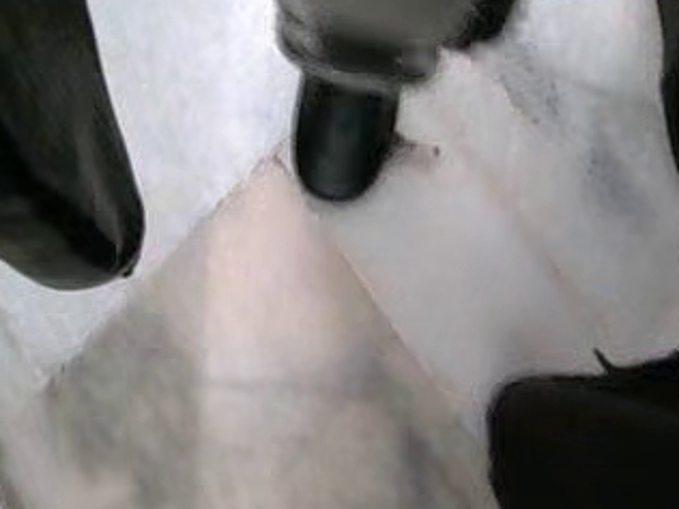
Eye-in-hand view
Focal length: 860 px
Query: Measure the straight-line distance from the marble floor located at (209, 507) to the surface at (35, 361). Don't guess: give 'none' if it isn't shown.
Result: About 16.3cm
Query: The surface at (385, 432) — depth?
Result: About 61.5cm
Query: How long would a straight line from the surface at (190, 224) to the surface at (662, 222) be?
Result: About 34.6cm
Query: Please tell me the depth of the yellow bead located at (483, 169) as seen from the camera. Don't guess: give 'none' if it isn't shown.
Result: none
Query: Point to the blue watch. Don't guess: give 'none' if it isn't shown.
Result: none
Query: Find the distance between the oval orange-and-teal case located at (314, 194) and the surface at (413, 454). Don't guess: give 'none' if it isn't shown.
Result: none
